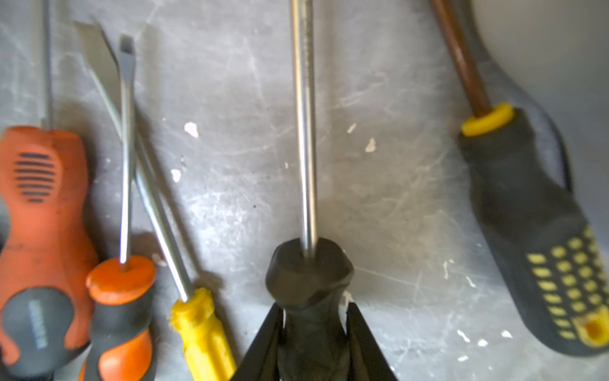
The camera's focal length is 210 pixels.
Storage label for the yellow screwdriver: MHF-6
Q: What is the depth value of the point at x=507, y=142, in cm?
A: 6.6 cm.
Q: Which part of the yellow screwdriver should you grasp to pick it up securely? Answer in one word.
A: Handle
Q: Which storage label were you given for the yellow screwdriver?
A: The yellow screwdriver's storage label is MHF-6.
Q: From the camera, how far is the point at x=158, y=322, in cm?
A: 10.7 cm.
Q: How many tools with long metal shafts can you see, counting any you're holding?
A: Five tools
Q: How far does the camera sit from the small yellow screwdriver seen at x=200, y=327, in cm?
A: 9.5 cm.
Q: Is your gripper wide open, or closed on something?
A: Closed on something
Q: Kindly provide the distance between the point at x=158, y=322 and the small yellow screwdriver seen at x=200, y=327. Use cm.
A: 3.0 cm.
